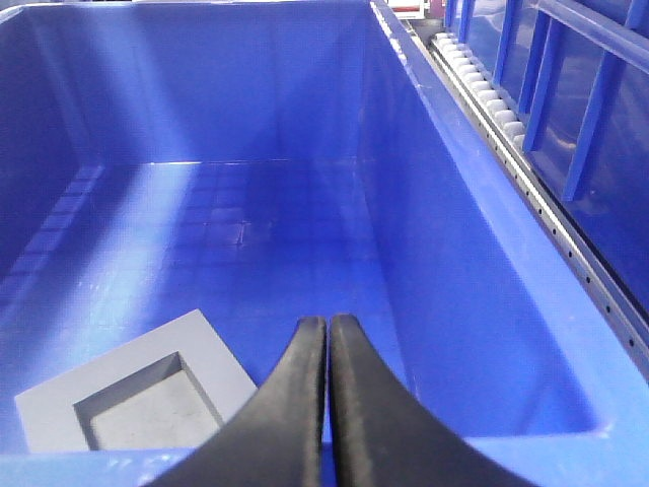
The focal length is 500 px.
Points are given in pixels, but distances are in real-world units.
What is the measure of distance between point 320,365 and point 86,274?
0.37 metres

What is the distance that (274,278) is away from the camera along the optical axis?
1.322 ft

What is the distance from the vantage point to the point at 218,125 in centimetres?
53.6

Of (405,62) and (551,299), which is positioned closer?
(551,299)

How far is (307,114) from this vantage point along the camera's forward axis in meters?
0.53

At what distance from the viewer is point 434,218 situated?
26.0 cm

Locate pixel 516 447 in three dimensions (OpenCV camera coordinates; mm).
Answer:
(41, 47, 108)

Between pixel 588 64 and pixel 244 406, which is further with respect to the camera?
pixel 588 64

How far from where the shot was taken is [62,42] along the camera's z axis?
481mm

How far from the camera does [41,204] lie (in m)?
0.47

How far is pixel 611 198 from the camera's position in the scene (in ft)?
1.39

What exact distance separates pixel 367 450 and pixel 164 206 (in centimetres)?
45.8

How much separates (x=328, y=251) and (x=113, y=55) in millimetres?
285

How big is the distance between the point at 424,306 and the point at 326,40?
1.030 feet

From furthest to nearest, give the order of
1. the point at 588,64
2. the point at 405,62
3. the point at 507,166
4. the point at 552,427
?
the point at 507,166
the point at 588,64
the point at 405,62
the point at 552,427

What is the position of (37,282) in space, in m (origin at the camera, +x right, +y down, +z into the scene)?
(-0.226, 0.043, 0.401)

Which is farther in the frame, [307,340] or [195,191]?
[195,191]

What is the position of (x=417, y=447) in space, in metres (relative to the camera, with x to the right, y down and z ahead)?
(0.012, 0.029, 0.067)

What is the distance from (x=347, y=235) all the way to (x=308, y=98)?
16.5 cm

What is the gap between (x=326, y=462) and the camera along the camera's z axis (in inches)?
4.72

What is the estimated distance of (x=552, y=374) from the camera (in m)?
0.14

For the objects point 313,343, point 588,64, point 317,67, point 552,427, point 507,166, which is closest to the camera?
point 313,343

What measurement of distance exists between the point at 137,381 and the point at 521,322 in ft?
0.57
